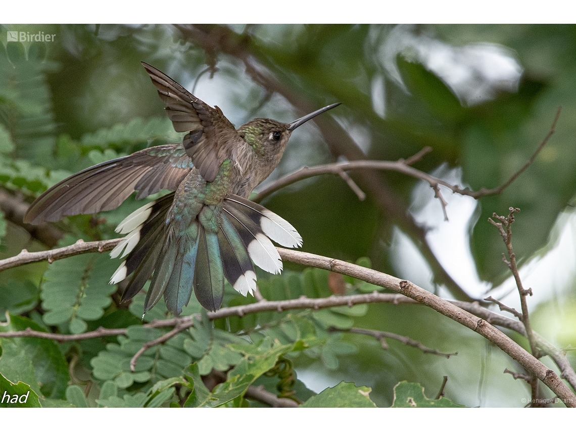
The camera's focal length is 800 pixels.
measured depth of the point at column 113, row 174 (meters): 0.28
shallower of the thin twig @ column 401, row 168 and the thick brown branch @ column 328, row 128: thin twig
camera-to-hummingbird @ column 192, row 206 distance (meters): 0.27
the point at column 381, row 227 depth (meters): 0.41
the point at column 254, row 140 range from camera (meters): 0.29
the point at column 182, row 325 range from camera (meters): 0.28
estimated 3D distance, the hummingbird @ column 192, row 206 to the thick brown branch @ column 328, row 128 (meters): 0.16
